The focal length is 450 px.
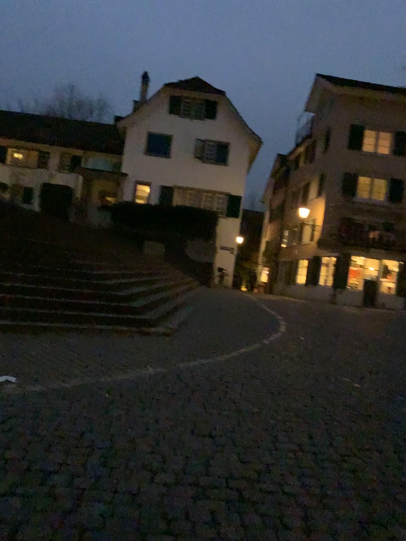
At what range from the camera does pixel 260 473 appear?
287 cm

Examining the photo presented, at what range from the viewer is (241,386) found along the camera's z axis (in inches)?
193

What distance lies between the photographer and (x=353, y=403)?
465 centimetres

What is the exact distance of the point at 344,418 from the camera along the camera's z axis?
4.17m

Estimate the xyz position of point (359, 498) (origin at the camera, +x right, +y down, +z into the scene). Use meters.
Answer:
(0.93, 1.39, 2.67)

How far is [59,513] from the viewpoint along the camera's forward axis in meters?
2.17

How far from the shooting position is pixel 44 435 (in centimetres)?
307

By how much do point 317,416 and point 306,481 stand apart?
1408 millimetres

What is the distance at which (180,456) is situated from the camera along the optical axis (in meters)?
2.97

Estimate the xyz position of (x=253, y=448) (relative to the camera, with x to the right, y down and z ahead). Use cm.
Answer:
(37, 133, 326)

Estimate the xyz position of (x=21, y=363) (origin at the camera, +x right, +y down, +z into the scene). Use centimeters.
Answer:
(-194, 106, 481)

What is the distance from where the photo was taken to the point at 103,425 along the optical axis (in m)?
3.40

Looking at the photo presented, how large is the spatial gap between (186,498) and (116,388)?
209 centimetres

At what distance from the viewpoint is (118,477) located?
260cm
